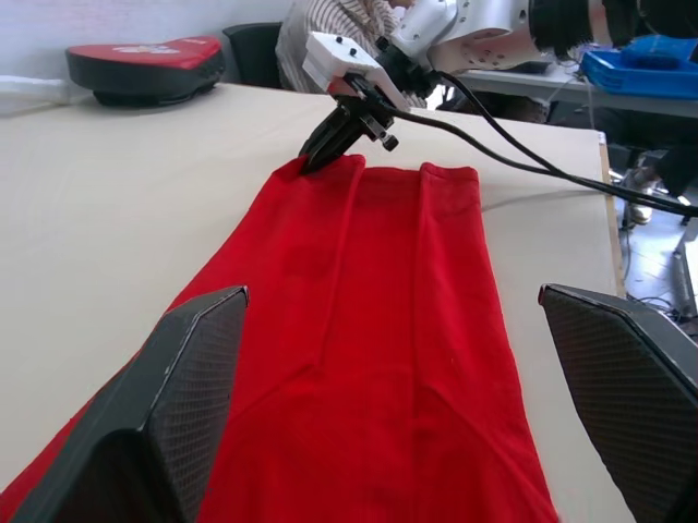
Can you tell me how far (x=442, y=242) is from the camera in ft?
1.040

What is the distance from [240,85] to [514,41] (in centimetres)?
65.9

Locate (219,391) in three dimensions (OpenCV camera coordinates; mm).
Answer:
(-24, 24, 80)

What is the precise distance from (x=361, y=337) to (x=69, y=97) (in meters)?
0.654

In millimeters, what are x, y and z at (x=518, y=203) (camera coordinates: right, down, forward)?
(151, -52, 382)

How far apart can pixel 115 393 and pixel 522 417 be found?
0.590 ft

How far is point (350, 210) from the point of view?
355 millimetres

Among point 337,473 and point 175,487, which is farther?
point 337,473

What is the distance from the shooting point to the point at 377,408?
195mm

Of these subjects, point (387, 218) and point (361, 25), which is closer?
point (387, 218)

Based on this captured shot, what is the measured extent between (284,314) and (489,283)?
0.428 feet

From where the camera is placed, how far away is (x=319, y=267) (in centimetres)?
28.9

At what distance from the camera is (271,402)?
193 mm

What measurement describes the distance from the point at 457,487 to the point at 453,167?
1.157ft

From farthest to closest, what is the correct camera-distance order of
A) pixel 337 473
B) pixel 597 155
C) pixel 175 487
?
1. pixel 597 155
2. pixel 337 473
3. pixel 175 487

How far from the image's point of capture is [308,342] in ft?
0.745

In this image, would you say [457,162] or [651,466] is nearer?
[651,466]

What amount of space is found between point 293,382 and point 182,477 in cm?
14.3

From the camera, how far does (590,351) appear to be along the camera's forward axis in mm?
81

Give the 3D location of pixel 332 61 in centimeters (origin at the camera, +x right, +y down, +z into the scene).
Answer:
(-1.3, -15.1, 32.3)

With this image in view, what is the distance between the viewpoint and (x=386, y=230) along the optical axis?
33.6 cm

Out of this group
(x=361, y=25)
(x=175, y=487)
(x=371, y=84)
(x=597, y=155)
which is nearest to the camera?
(x=175, y=487)

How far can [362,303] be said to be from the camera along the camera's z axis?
0.261 meters
